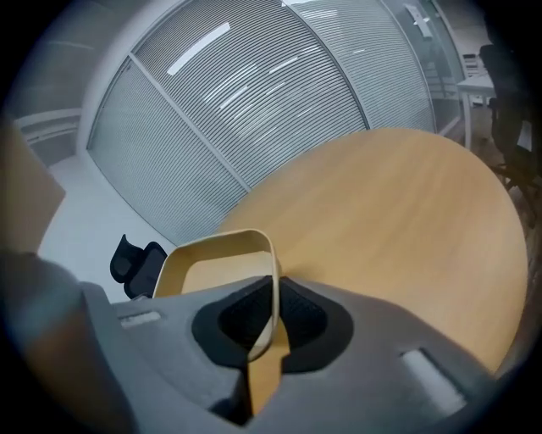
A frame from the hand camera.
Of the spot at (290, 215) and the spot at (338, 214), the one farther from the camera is the spot at (290, 215).
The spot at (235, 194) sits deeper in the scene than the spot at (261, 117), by 27.8 centimetres.
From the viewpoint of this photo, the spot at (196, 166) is 89.4 centimetres away.
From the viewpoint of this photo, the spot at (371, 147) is 35.6 centimetres away.
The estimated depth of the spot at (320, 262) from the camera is 21.2 centimetres.
